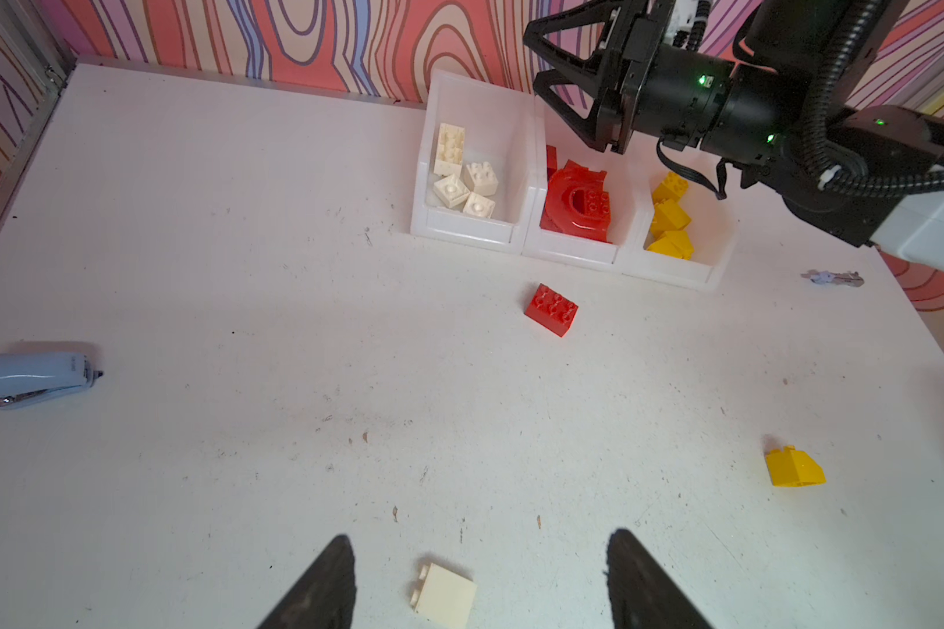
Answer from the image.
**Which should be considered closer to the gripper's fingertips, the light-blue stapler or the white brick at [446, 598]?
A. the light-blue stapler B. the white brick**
B

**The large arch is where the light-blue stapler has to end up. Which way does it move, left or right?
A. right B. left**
A

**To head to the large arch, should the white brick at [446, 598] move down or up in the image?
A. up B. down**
A

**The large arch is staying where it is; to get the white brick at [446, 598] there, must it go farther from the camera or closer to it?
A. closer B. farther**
B

